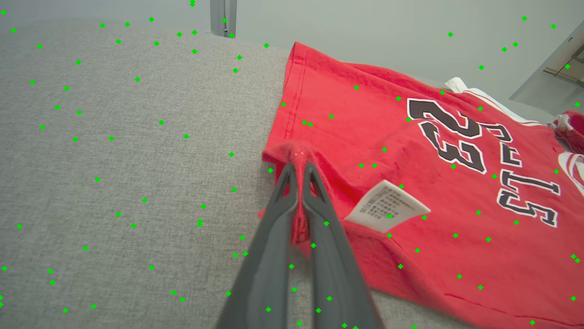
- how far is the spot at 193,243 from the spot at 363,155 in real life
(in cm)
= 13.8
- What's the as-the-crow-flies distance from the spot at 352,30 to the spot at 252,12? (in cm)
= 25.9
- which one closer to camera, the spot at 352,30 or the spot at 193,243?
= spot at 193,243
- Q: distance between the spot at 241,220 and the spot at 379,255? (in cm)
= 8.2
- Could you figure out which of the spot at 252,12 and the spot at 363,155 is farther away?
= spot at 252,12
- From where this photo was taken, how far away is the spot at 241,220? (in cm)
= 13.2
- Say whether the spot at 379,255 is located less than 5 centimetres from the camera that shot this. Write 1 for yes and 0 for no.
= 0
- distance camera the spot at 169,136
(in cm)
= 16.0
